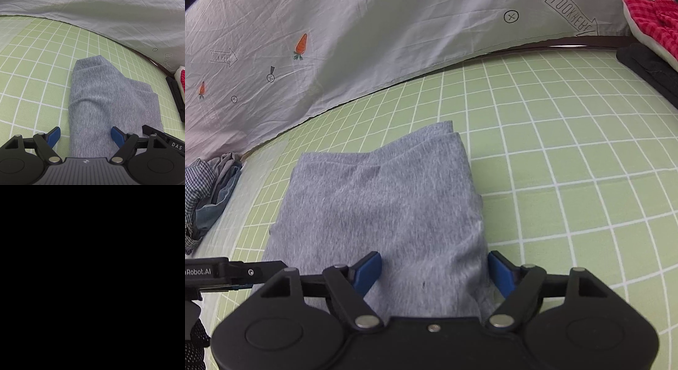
Looking at this photo, is the point at (151, 35) farther from the camera than the green white-gridded mat at (29, 79)?
Answer:
yes
what is distance of the point at (62, 105) to the camera
Round it.
Answer:
~18 cm
Estimate the camera's range to the point at (23, 155). Round it.
Answer:
~5 cm
Is it more than 9.8 cm from the camera to the point at (125, 101)?
Answer:
yes
Which of the point at (71, 159) and the point at (150, 57) is at the front, depth-wise?
Answer:
the point at (71, 159)
Any idea how far the point at (125, 101) is from the green white-gridded mat at (29, 79)? Round it.
Answer:
~18 cm
Checking: how far is the point at (68, 105) from my camera right now? Round it.
Answer:
~18 cm
